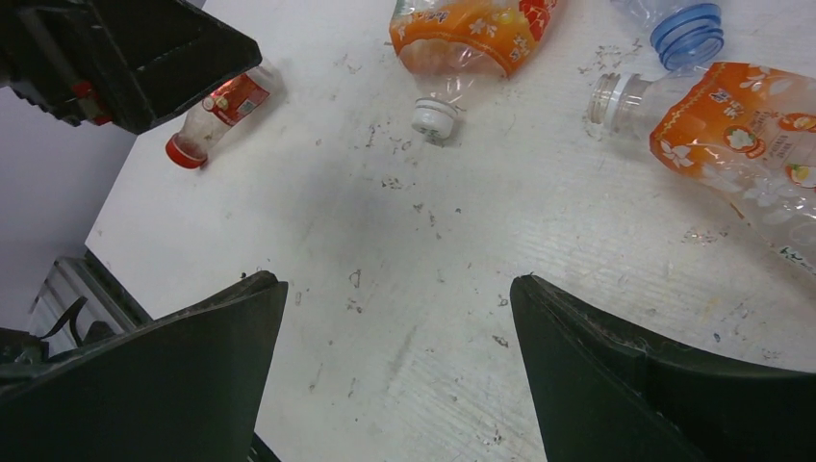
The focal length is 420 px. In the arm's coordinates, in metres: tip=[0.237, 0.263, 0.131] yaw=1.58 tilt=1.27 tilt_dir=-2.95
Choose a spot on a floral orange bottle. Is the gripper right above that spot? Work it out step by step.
Floral orange bottle: pixel (724, 117)
Going straight down, the gripper lands at: (508, 321)
Gap right in the image ≈ 0.118 m
Gap up in the image ≈ 0.070 m
Image right, in the arm's axes = (cos(yaw), sin(yaw)) = (cos(1.58), sin(1.58)) = (-0.009, 1.000)
Image up, in the arm's axes = (-sin(yaw), cos(yaw)) = (-1.000, -0.009)
Move = gap right * image right + gap up * image up = 0.118 * (-0.009, 1.000) + 0.070 * (-1.000, -0.009) = (-0.071, 0.117) m
New position = tip + move = (0.237, 0.263) + (-0.071, 0.117) = (0.166, 0.380) m
Distance to move = sqrt((-0.071)^2 + 0.117^2) = 0.137 m
Lined up (within 0.02 m)? 0.137 >= 0.02, so no
